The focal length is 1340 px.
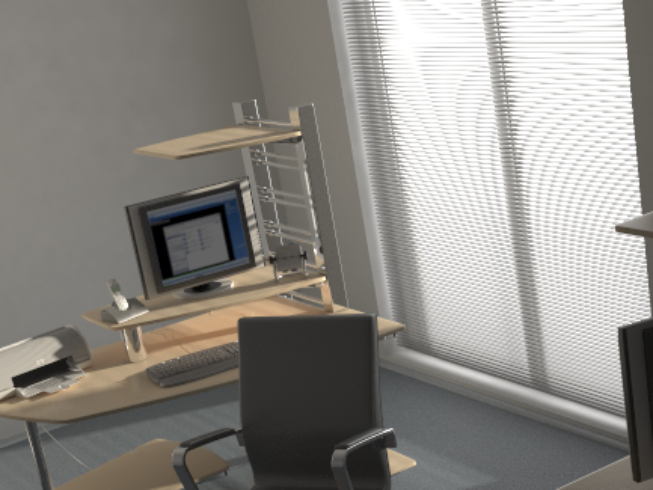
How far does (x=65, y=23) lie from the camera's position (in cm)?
667

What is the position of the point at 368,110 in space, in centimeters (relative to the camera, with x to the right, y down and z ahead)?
(21, -64, 653)

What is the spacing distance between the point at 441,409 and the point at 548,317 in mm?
762

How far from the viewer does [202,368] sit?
4.94 meters

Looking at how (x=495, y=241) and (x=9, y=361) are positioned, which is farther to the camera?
(x=495, y=241)

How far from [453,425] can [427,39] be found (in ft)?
5.77

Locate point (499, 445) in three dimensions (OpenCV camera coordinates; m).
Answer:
(0.74, 0.86, 5.66)

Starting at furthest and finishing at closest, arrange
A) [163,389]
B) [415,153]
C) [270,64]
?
1. [270,64]
2. [415,153]
3. [163,389]

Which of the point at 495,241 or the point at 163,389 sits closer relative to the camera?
the point at 163,389

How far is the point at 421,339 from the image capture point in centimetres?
669

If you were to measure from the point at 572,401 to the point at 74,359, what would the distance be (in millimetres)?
2176

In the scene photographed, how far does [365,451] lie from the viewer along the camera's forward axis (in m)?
4.22

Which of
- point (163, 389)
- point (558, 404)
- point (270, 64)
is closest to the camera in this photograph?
point (163, 389)

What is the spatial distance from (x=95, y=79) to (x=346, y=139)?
126 cm

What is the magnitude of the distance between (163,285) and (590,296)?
173 centimetres

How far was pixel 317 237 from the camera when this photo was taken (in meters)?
5.37

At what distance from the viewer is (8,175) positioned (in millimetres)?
6605

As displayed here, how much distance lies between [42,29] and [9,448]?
2038 mm

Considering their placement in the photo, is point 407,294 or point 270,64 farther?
point 270,64

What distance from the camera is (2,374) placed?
16.5ft

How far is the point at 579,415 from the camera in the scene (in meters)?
5.69

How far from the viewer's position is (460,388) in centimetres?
634

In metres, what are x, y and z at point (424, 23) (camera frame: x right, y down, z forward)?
(0.43, -0.96, 5.97)
